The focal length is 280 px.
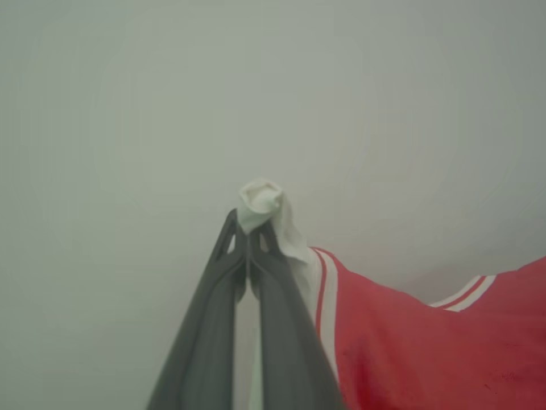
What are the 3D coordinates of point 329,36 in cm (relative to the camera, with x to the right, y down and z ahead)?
(5.3, -15.8, 25.6)

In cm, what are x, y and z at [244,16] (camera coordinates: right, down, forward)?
(-2.6, -17.2, 24.5)

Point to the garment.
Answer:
[466,352]

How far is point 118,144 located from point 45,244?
0.483 feet

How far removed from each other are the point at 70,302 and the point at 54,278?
35mm

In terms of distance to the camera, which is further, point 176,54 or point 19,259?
point 19,259

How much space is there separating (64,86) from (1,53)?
67 millimetres

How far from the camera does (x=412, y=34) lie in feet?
0.86

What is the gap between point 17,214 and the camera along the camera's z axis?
28.2cm

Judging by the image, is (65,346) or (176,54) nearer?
(176,54)

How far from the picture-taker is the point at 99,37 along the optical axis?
240 millimetres

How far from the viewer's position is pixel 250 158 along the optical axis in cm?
28.2

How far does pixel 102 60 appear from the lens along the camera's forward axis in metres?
0.25

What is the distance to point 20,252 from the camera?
29.6 cm

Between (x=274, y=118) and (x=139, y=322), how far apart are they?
285 millimetres

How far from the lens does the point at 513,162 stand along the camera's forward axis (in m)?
0.30

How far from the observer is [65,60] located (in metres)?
0.24

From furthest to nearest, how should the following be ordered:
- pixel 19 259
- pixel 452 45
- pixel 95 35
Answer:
pixel 19 259 → pixel 452 45 → pixel 95 35
